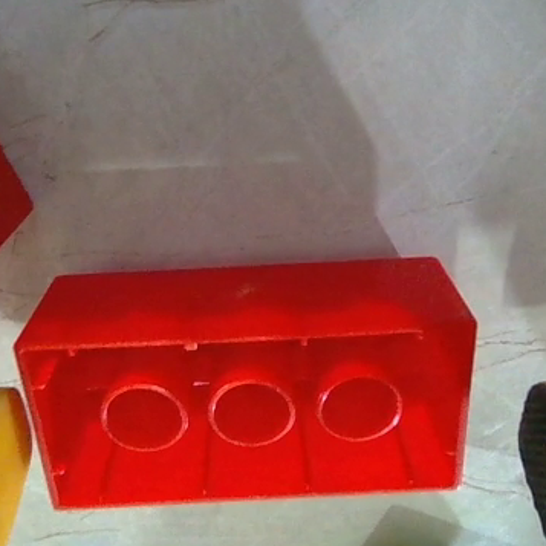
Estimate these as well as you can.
[request] 0.8 in wide hole, the red studded plastic brick at (302, 380) pass or not
[reply] Nope.
[request] Need depth of the red studded plastic brick at (302, 380) from the camera. Roughly is fine.
[reply] 3 in.
